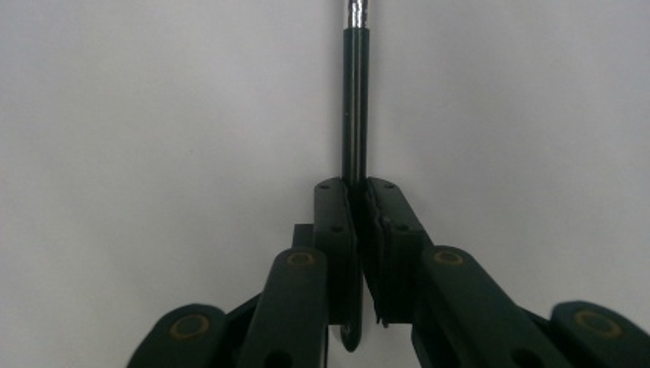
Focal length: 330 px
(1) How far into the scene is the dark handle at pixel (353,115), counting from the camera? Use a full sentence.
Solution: The dark handle at pixel (353,115) sits 0.098 m from the camera.
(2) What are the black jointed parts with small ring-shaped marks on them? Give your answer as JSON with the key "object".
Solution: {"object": "gripper fingers"}
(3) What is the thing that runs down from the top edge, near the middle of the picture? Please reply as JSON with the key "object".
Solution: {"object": "a slim rod, possibly a pen or a tool handle"}
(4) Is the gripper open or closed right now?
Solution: Closed around an object
